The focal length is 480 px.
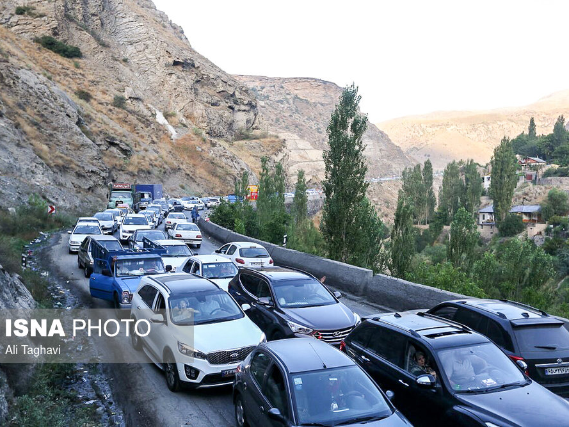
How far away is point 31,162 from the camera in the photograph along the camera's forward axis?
129 ft

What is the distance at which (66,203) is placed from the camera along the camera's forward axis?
3973 centimetres

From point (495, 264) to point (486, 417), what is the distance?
13575 mm

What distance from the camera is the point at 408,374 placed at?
258 inches

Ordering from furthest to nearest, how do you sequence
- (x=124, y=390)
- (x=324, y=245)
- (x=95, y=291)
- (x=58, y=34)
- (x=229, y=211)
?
(x=58, y=34)
(x=229, y=211)
(x=324, y=245)
(x=95, y=291)
(x=124, y=390)

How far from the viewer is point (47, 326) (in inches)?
403

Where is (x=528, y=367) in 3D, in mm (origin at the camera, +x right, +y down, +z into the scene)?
(3740, 2360, 7367)

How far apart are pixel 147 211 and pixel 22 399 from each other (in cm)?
3136

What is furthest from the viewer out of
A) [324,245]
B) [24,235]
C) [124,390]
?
[24,235]

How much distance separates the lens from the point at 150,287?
10.2 meters

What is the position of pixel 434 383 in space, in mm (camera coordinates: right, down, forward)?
(1878, 2135, 6055)

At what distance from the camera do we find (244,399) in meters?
6.55

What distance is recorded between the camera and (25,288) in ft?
36.6

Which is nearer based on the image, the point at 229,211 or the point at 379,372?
the point at 379,372

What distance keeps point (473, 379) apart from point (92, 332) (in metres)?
8.99

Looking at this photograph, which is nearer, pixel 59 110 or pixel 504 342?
pixel 504 342

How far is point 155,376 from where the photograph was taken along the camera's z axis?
29.5ft

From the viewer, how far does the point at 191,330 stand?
8459mm

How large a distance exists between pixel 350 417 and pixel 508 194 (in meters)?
70.8

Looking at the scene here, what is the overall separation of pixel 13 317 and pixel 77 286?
7.93m

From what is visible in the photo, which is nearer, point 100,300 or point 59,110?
point 100,300

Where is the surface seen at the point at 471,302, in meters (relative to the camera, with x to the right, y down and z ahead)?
(3.51, 1.67, 9.07)

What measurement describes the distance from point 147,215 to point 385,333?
3013cm
